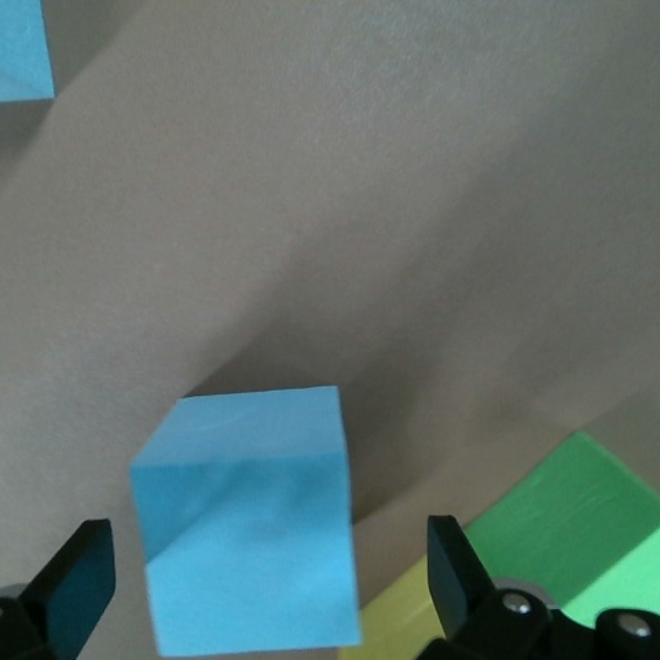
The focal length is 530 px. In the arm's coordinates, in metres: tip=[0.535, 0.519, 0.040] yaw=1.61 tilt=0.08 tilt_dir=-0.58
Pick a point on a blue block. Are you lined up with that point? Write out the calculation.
Blue block: pixel (250, 523)
Going straight down, the gripper lands at: (270, 525)
Gap right in the image: about -0.004 m
Gap up in the image: about 0.012 m
Image right, in the arm's axes = (cos(yaw), sin(yaw)) = (cos(1.61), sin(1.61)) = (-0.039, 0.999)
Image up, in the arm's axes = (-sin(yaw), cos(yaw)) = (-0.999, -0.039)
Move = gap right * image right + gap up * image up = -0.004 * (-0.039, 0.999) + 0.012 * (-0.999, -0.039) = (-0.012, -0.004) m
New position = tip + move = (0.535, 0.519) + (-0.012, -0.004) = (0.523, 0.515) m
Length of the move = sqrt((-0.012)^2 + (-0.004)^2) = 0.013 m
Lined up (within 0.02 m)? 0.013 < 0.02, so yes
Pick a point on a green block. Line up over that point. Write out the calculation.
Green block: pixel (585, 538)
Going straight down, the gripper lands at: (270, 525)
Gap right in the image: about 0.096 m
Gap up in the image: about -0.004 m
Image right, in the arm's axes = (cos(yaw), sin(yaw)) = (cos(1.61), sin(1.61)) = (-0.039, 0.999)
Image up, in the arm's axes = (-sin(yaw), cos(yaw)) = (-0.999, -0.039)
Move = gap right * image right + gap up * image up = 0.096 * (-0.039, 0.999) + (-0.004) * (-0.999, -0.039) = (0.000, 0.096) m
New position = tip + move = (0.535, 0.519) + (0.000, 0.096) = (0.535, 0.615) m
Length of the move = sqrt(0.000^2 + 0.096^2) = 0.096 m
Lined up before moving (within 0.02 m)? 0.096 >= 0.02, so no
